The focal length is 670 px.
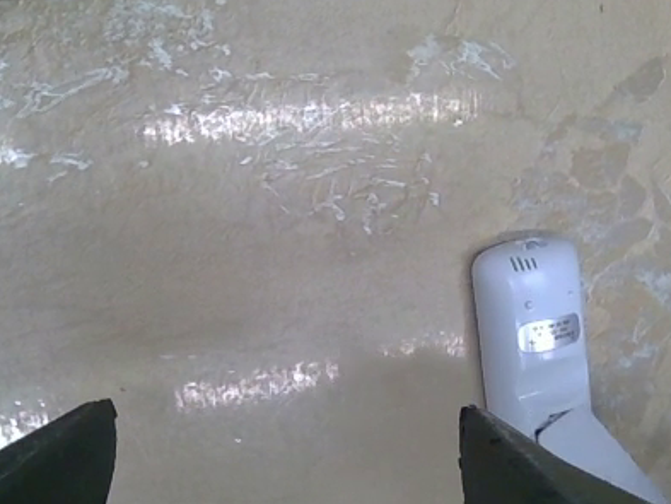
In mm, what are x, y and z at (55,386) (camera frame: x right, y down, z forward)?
(-99, 47, 229)

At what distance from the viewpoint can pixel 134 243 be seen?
23.4 centimetres

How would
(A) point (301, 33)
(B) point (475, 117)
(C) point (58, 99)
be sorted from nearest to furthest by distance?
(C) point (58, 99), (A) point (301, 33), (B) point (475, 117)

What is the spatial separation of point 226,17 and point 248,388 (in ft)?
0.439

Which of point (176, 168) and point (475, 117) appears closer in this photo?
point (176, 168)

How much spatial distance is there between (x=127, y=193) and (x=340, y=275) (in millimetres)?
84

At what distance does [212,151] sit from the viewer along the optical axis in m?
0.240

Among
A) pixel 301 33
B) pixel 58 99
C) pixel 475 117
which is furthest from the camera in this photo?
pixel 475 117

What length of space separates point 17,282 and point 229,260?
7.3cm

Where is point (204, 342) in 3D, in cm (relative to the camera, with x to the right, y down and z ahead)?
(-4.9, 3.4, 24.3)

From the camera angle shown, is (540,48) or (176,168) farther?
(540,48)

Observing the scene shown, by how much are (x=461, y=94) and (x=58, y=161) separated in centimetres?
15.2

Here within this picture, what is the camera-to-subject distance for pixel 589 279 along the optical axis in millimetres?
291

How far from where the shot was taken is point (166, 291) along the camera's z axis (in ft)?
0.780

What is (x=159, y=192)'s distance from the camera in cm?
23.5

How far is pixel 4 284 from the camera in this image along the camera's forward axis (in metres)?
0.222

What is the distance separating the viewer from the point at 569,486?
3.76 inches

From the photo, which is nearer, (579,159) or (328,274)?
(328,274)

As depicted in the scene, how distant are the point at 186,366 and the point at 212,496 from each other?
0.172 feet

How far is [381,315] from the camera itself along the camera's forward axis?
0.263m

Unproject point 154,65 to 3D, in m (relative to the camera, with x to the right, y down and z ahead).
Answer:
(-0.062, -0.063, 0.232)

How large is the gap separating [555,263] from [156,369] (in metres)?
0.158

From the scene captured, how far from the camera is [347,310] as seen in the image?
25.9cm
